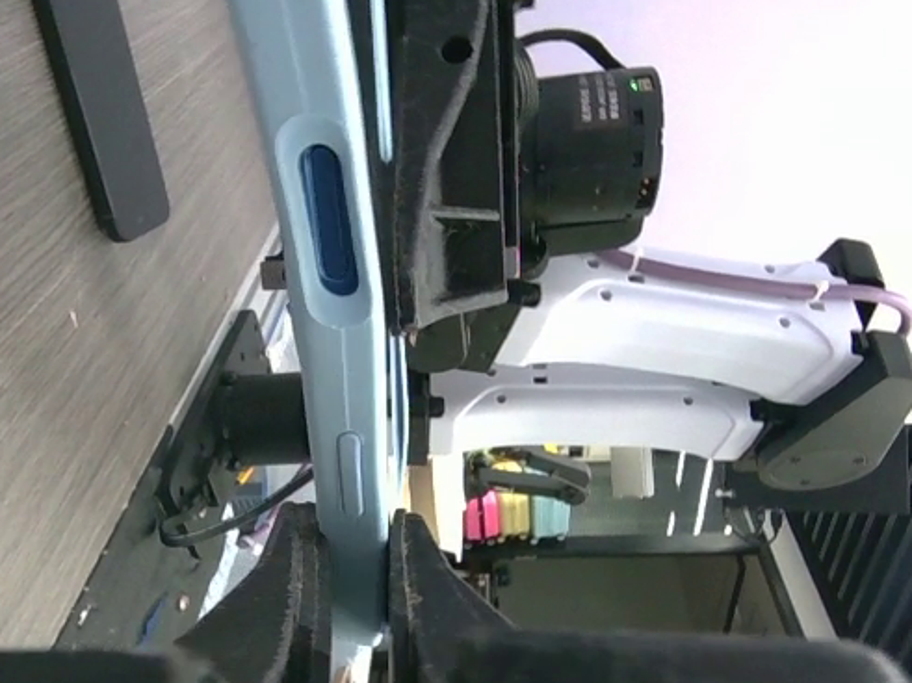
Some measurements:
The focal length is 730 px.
Input: Measure how far the light-blue hollow rubbery phone case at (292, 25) is from the gripper's fingertips. (Unit: inches) No need to be exact. Leave out the unit.
Output: 4
